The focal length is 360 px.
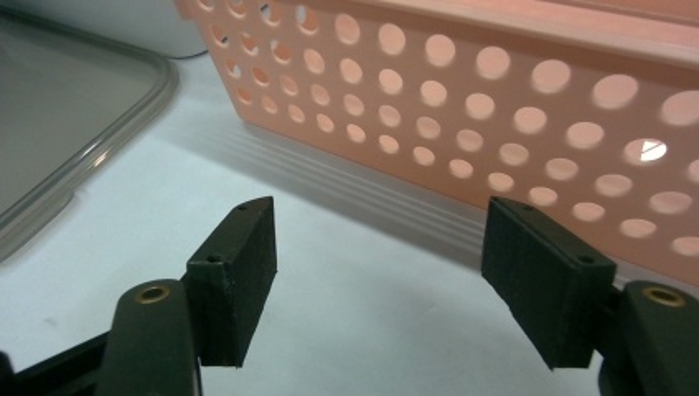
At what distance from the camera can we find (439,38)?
0.319 ft

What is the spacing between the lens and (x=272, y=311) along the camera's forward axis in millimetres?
133

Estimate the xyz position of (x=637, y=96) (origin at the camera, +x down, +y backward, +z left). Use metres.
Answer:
(-0.025, -0.085, -0.069)

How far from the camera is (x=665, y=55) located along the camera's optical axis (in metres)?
0.075

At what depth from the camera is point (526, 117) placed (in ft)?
0.342

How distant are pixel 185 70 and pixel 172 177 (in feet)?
0.287

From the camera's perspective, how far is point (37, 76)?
0.225 m

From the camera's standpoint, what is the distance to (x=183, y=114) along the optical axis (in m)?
0.199

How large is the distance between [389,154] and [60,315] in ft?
0.466

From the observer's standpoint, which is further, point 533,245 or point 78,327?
point 78,327

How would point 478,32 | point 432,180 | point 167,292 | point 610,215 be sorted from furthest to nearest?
point 432,180 > point 610,215 > point 478,32 > point 167,292

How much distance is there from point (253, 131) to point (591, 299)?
0.539 ft

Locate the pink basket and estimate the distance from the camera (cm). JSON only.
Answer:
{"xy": [530, 108], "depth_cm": 10.1}

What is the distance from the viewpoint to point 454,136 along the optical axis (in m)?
0.124

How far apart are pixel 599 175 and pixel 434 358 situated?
0.078 meters

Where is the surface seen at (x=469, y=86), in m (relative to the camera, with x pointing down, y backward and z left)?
(-0.033, -0.106, -0.036)

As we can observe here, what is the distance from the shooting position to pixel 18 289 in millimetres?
142
